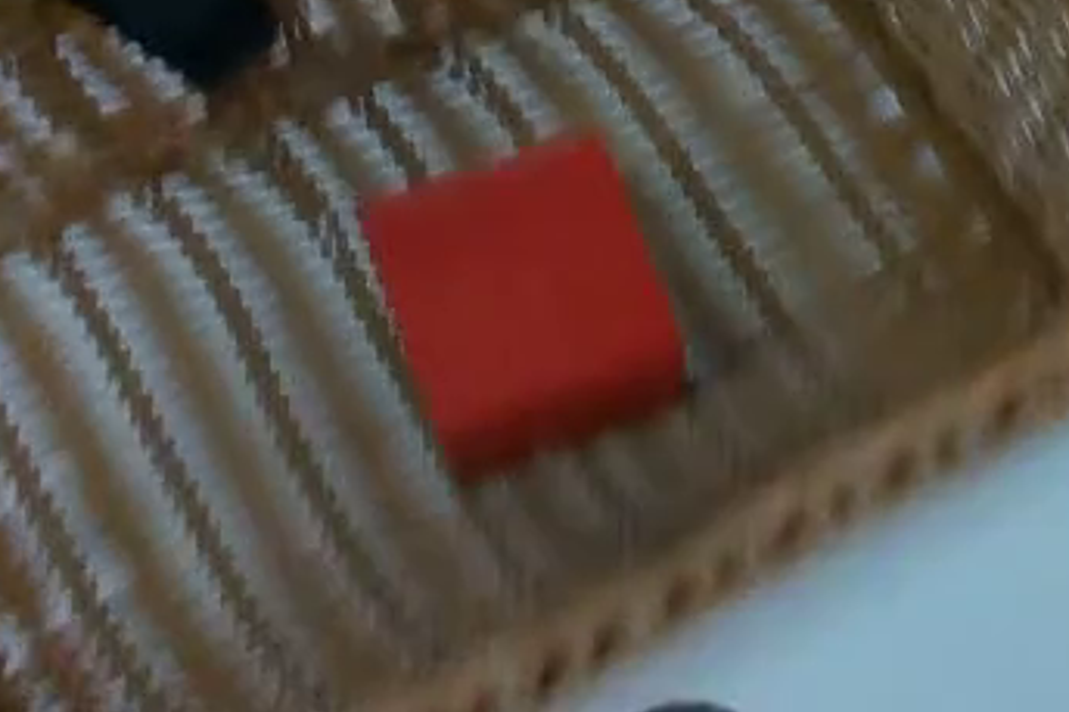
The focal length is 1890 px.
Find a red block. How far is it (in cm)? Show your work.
Location: (542, 340)
Edges: (481, 171), (577, 440)
Apparent size = sqrt((577 - 481)**2 + (440 - 171)**2) = 286 px
Actual size ~ 8.5 cm
Depth = focal length * actual size / apparent size = 1890 * 8.5 / 286 = 56.2 cm
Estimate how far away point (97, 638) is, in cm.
55.0
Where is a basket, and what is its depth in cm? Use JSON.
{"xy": [141, 595], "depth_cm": 55.7}
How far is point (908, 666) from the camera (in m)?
0.55
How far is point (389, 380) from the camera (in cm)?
58.9
